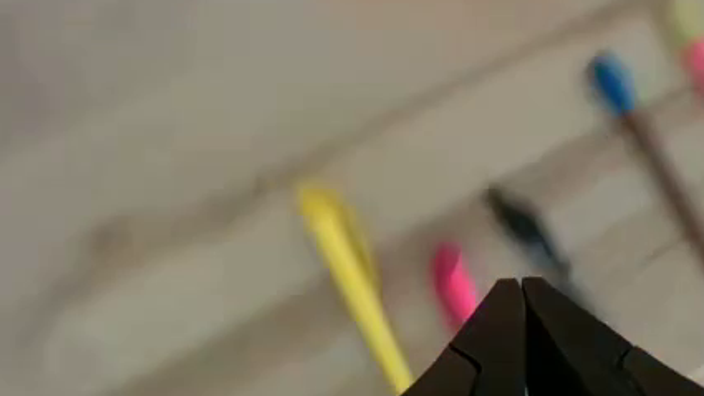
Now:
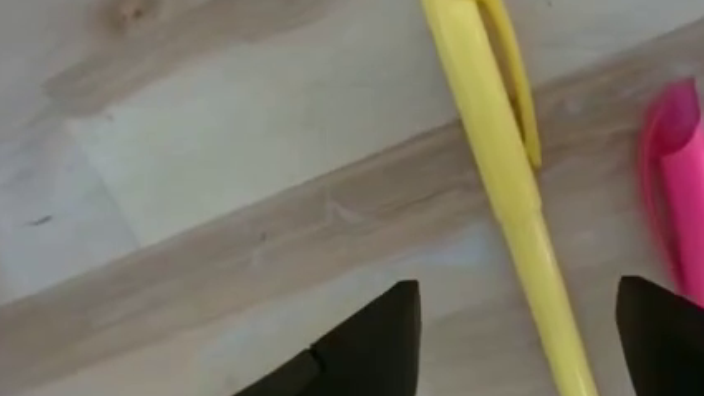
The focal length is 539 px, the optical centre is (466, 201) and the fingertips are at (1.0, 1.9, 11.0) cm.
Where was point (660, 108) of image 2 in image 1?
[439, 255]
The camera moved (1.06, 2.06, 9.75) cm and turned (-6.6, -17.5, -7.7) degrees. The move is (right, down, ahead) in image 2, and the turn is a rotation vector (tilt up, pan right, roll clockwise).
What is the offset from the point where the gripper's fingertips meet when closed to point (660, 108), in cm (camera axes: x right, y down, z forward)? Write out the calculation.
In image 1: (439, 255)
Lens distortion: small
With the camera's turn undone = (439, 255) rotated by (6.6, 17.5, 7.7) degrees = (603, 200)
Shift in y = 200 - 108 = 92 px
Pixels from centre = 200 - 201 = -1 px
Depth = (focal length * move down - pixels from centre * move ahead) / shift = (539 * 2.06 - (-1) * 9.75) / 92 = (1110.34 - (-9.75)) / 92 = 1120.09 / 92 = 12.2 cm
Right of the camera = (x - centre x) * depth / focal length = (660 - 466) * 12.2 / 539 = 4.4 cm
Down from the camera = (y - centre y) * depth / focal length = (108 - 201) * 12.2 / 539 = -2.1 cm
From the fingertips = (right, down, depth) - fingertips = (4.4, -2.1, 12.2) - (1.0, 1.9, 11.0) = (3.4, -4.0, 1.2) cm
Is that point where the fingertips would close? no
